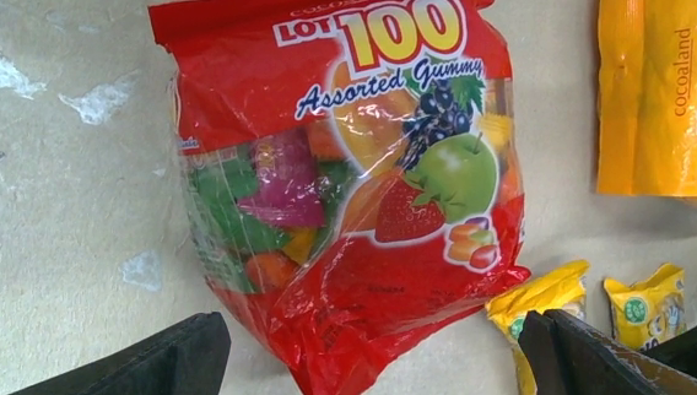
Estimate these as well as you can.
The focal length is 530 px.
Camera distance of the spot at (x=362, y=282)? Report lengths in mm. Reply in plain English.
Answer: The spot at (x=362, y=282) lies at roughly 215mm from the camera.
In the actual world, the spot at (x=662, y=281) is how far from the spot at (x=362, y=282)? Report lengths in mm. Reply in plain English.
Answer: Measured in 3D, the distance from the spot at (x=662, y=281) to the spot at (x=362, y=282) is 213mm.
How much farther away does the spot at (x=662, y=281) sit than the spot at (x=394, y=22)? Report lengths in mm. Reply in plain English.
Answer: The offset in depth of the spot at (x=662, y=281) relative to the spot at (x=394, y=22) is 123mm.
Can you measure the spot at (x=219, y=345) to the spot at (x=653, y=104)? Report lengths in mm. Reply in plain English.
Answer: A string stretched from the spot at (x=219, y=345) to the spot at (x=653, y=104) would measure 240mm.
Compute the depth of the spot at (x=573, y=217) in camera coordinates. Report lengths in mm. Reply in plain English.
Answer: The estimated depth of the spot at (x=573, y=217) from the camera is 302mm.
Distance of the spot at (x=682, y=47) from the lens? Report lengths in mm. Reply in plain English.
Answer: The spot at (x=682, y=47) lies at roughly 247mm from the camera.
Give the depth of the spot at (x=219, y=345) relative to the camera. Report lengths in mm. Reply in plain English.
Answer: The image puts the spot at (x=219, y=345) at a depth of 146mm.
